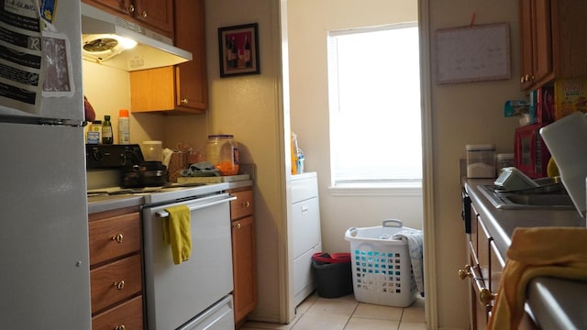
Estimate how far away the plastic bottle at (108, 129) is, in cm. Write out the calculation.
Edge pixels: (107, 115), (107, 144)
True span ≈ 15.9 cm
Span in the image = 144 − 115 = 29 px
Focal length ≈ 460 px
Distance from the camera = focal length × true span / span in the image = 460 × 15.9 / 29 = 252.2 cm
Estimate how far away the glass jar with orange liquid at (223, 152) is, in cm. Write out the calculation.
Edge pixels: (223, 134), (223, 175)
True span ≈ 25.9 cm
Span in the image = 175 − 134 = 41 px
Distance from the camera = focal length × true span / span in the image = 460 × 25.9 / 41 = 290.6 cm
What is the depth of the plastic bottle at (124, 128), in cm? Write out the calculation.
Edge pixels: (124, 109), (124, 144)
True span ≈ 20.3 cm
Span in the image = 144 − 109 = 35 px
Distance from the camera = focal length × true span / span in the image = 460 × 20.3 / 35 = 266.8 cm
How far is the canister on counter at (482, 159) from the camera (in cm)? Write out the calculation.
Edge pixels: (482, 144), (482, 178)
True span ≈ 18.3 cm
Span in the image = 178 − 144 = 34 px
Distance from the camera = focal length × true span / span in the image = 460 × 18.3 / 34 = 247.6 cm
